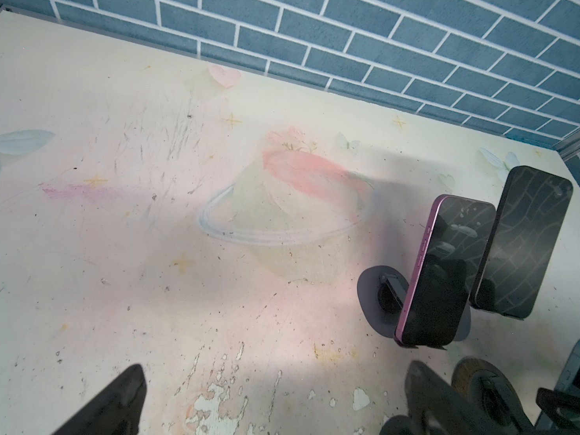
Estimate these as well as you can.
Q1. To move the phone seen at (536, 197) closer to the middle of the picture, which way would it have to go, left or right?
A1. left

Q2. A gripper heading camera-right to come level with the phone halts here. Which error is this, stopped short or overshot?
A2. stopped short

